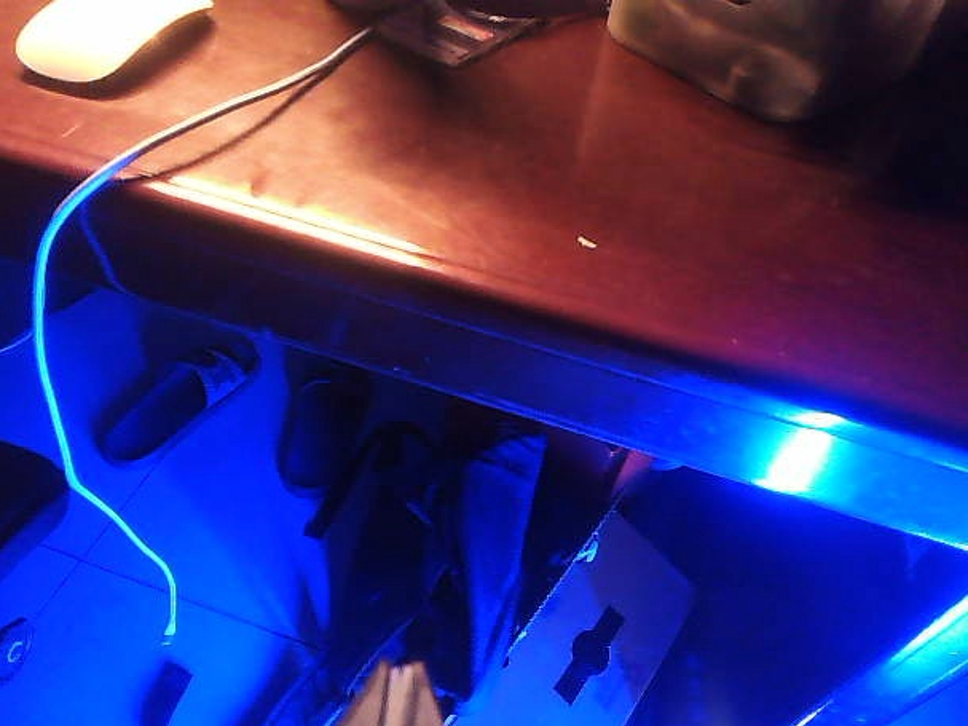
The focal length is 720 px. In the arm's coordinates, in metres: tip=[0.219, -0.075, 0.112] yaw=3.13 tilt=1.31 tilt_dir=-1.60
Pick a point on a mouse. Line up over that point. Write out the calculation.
Mouse: pixel (99, 31)
Spot straight below the gripper: below the picture
Gap right in the picture ≈ -0.177 m
Gap up in the picture ≈ 0.335 m
Picture right, in the arm's axes = (cos(yaw), sin(yaw)) = (cos(3.13), sin(3.13)) = (-1.000, 0.012)
Picture up, in the arm's axes = (-sin(yaw), cos(yaw)) = (-0.012, -1.000)
Move = gap right * picture right + gap up * picture up = -0.177 * (-1.000, 0.012) + 0.335 * (-0.012, -1.000) = (0.173, -0.337) m
Goal = tip + move = (0.219, -0.075) + (0.173, -0.337) = (0.392, -0.412) m
Distance to move = sqrt(0.173^2 + (-0.337)^2) = 0.379 m
Lined up already (within 0.02 m)? 0.379 >= 0.02, so no
